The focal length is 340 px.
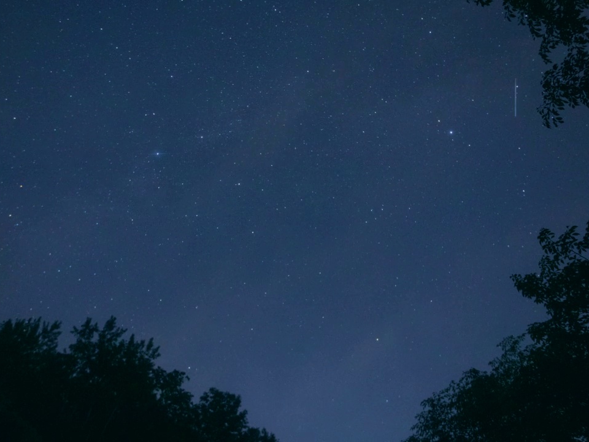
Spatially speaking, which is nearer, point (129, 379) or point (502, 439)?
point (502, 439)

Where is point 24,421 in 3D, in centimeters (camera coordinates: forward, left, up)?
(1753, 1468, -1081)

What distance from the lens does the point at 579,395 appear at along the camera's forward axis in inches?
309

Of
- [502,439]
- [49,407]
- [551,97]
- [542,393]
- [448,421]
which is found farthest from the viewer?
[49,407]

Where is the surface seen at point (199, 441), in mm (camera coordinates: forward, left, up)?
(31132, 8980, -20394)

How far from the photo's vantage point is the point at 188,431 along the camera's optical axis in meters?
30.0

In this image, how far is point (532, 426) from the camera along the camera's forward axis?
9.86 meters

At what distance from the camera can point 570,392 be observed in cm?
795

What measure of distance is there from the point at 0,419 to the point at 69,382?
11497 mm

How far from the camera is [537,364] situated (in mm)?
8392

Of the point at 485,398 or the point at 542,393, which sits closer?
the point at 542,393

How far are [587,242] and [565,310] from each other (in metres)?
1.52

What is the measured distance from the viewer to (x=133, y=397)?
2627 centimetres

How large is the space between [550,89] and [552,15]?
4.30ft

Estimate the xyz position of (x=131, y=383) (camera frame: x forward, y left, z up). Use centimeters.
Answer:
(2600, 1293, -1277)

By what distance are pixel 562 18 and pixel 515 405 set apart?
9665 mm

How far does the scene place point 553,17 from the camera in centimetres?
650

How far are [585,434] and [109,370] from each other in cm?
2911

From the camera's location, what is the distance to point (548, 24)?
261 inches

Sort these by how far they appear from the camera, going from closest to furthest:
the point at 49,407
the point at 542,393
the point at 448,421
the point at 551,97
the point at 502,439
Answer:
1. the point at 551,97
2. the point at 542,393
3. the point at 502,439
4. the point at 448,421
5. the point at 49,407

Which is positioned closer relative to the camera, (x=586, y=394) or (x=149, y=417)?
(x=586, y=394)

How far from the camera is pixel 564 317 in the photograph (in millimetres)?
7450

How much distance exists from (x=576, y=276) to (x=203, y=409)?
3657cm
